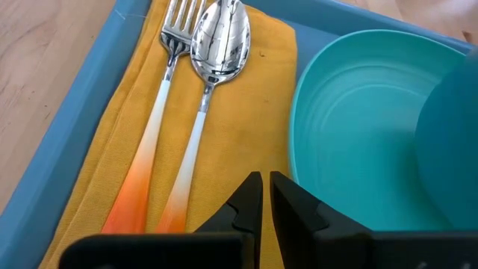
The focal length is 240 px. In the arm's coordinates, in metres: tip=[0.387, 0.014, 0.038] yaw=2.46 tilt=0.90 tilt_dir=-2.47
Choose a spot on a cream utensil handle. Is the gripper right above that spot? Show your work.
Cream utensil handle: at (127, 217)
Going straight down, the gripper lands at: (244, 197)
Gap right in the picture ≈ -0.059 m
Gap up in the picture ≈ -0.013 m
Picture right, in the arm's axes = (cos(yaw), sin(yaw)) = (cos(2.46), sin(2.46)) = (-0.777, 0.630)
Picture up, in the arm's axes = (-sin(yaw), cos(yaw)) = (-0.630, -0.777)
Move = gap right · picture right + gap up · picture up = -0.059 · (-0.777, 0.630) + (-0.013) · (-0.630, -0.777) = (0.054, -0.027) m
Goal = tip + move = (0.387, 0.014) + (0.054, -0.027) = (0.441, -0.013) m
Length of the move = √(0.054² + (-0.027)²) = 0.060 m
Lined up (within 0.02 m)? 0.060 ≥ 0.02, so no
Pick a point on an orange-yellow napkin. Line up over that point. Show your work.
Orange-yellow napkin: at (243, 146)
Going straight down, the gripper lands at: (244, 197)
Gap right in the picture ≈ 0.000 m
Gap up in the picture ≈ 0.032 m
Picture right, in the arm's axes = (cos(yaw), sin(yaw)) = (cos(2.46), sin(2.46)) = (-0.777, 0.630)
Picture up, in the arm's axes = (-sin(yaw), cos(yaw)) = (-0.630, -0.777)
Move = gap right · picture right + gap up · picture up = 0.000 · (-0.777, 0.630) + 0.032 · (-0.630, -0.777) = (-0.020, -0.025) m
Goal = tip + move = (0.387, 0.014) + (-0.020, -0.025) = (0.367, -0.011) m
Length of the move = √((-0.020)² + (-0.025)²) = 0.032 m
Lined up already (within 0.02 m)? 0.032 ≥ 0.02, so no
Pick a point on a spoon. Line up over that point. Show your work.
Spoon: at (221, 36)
Going straight down, the gripper lands at: (244, 197)
Gap right in the picture ≈ -0.021 m
Gap up in the picture ≈ 0.101 m
Picture right, in the arm's axes = (cos(yaw), sin(yaw)) = (cos(2.46), sin(2.46)) = (-0.777, 0.630)
Picture up, in the arm's axes = (-sin(yaw), cos(yaw)) = (-0.630, -0.777)
Move = gap right · picture right + gap up · picture up = -0.021 · (-0.777, 0.630) + 0.101 · (-0.630, -0.777) = (-0.047, -0.092) m
Goal = tip + move = (0.387, 0.014) + (-0.047, -0.092) = (0.340, -0.078) m
Length of the move = √((-0.047)² + (-0.092)²) = 0.103 m
Lined up already (within 0.02 m)? 0.103 ≥ 0.02, so no
